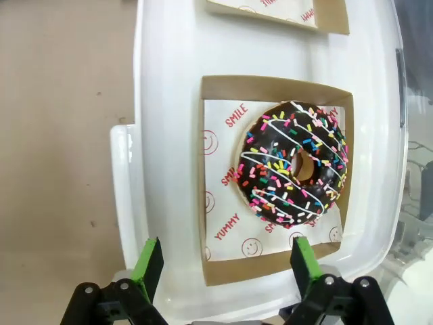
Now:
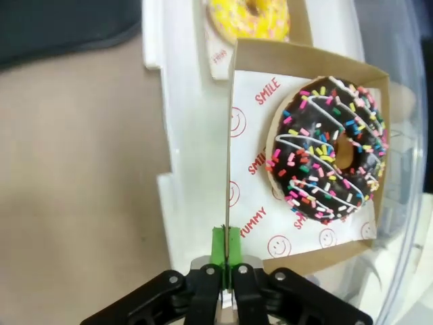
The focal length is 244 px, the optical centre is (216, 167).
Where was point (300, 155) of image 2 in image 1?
moved
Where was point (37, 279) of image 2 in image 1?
out of view
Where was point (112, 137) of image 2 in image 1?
[65, 77]
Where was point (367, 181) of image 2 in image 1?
moved
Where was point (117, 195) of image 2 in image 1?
[63, 157]
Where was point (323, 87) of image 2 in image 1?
moved
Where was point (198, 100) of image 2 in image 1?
[185, 31]
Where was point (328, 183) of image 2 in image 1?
moved
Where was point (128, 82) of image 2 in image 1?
[97, 9]
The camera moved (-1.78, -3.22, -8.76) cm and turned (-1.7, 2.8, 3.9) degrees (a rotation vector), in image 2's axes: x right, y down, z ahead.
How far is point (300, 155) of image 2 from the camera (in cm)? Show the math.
In image 1: it moved, so can't triangulate
Depth by eye ≈ 11.8 cm
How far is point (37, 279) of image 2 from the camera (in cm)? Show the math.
In image 1: out of view, so can't triangulate
Depth by eye ≈ 21.2 cm
